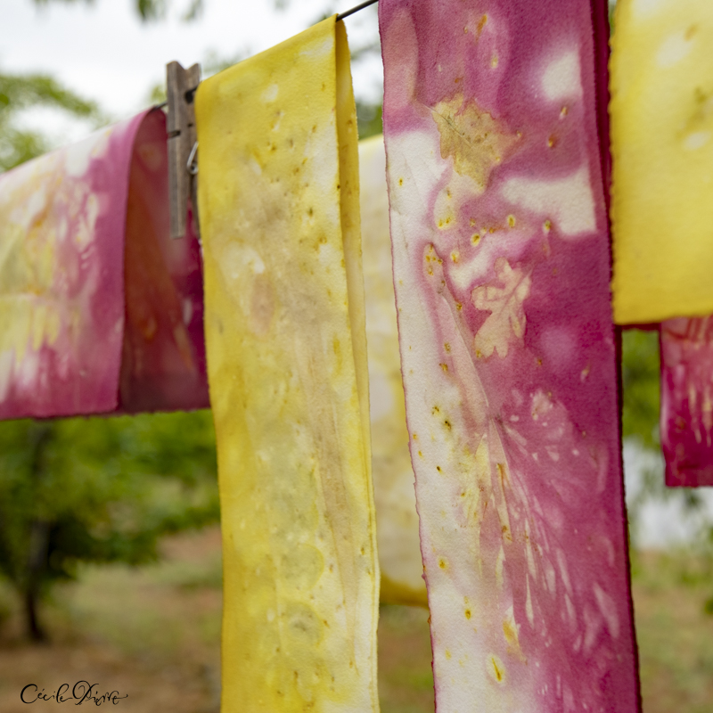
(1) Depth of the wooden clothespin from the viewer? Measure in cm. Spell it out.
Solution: forty centimetres
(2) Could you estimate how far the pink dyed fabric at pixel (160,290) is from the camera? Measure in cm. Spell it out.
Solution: forty-three centimetres
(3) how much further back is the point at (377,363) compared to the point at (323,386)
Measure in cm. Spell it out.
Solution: ten centimetres
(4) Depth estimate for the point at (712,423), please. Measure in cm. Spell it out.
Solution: thirty-nine centimetres
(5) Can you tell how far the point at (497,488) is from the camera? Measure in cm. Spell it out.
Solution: thirty-two centimetres
